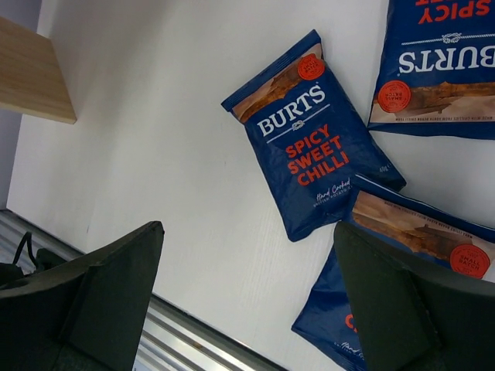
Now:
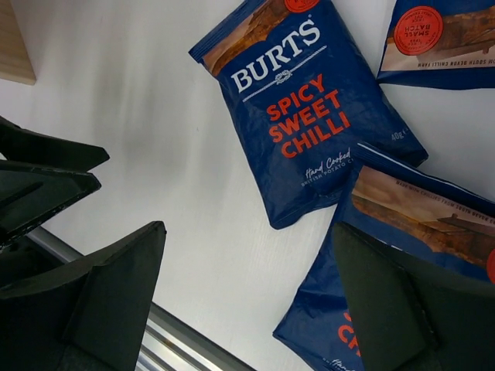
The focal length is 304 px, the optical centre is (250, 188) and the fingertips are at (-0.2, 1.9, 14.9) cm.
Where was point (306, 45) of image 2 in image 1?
[315, 103]
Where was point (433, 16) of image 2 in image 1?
[404, 87]
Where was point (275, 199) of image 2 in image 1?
[293, 217]
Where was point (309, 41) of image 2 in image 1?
[317, 100]
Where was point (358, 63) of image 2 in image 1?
[353, 117]
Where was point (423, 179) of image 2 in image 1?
[403, 200]
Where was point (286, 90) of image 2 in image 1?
[300, 135]
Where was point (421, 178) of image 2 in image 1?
[401, 199]
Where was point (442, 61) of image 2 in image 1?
[412, 117]
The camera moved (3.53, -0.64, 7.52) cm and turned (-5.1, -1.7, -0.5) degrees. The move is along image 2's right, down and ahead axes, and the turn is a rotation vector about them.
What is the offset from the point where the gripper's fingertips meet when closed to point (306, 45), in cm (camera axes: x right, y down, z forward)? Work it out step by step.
Match in image 1: (315, 103)
Lens distortion: small
Without the rotation = (315, 103) rotated by (5.1, 1.7, 0.5) degrees = (327, 73)
Shift in y = 73 - 45 = 28 px
Pixels from centre = 73 - 188 = -115 px
Depth = (focal length · move down - pixels from centre · move ahead) / shift = (304 · (-0.64) - (-115) · 7.52) / 28 = (-194.56 - (-864.8)) / 28 = 670.24 / 28 = 23.9 cm
Right of the camera ≈ 4.4 cm
Down from the camera ≈ -11.4 cm
From the fingertips = (right, down, depth) - fingertips = (4.4, -11.4, 23.9) - (-0.2, 1.9, 14.9) = (4.6, -13.3, 9.0) cm
Would closing now pinch that exact spot? no
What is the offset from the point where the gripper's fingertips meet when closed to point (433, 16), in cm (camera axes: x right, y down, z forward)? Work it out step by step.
Match in image 1: (404, 87)
Lens distortion: small
Without the rotation = (404, 87) rotated by (5.1, 1.7, 0.5) degrees = (422, 56)
Shift in y = 56 - 16 = 40 px
Pixels from centre = 56 - 188 = -132 px
Depth = (focal length · move down - pixels from centre · move ahead) / shift = (304 · (-0.64) - (-132) · 7.52) / 40 = (-194.56 - (-992.64)) / 40 = 798.08 / 40 = 20.0 cm
Right of the camera ≈ 12.3 cm
Down from the camera ≈ -11.6 cm
From the fingertips = (right, down, depth) - fingertips = (12.3, -11.6, 20.0) - (-0.2, 1.9, 14.9) = (12.5, -13.5, 5.1) cm
Would closing now pinch that exact spot? no
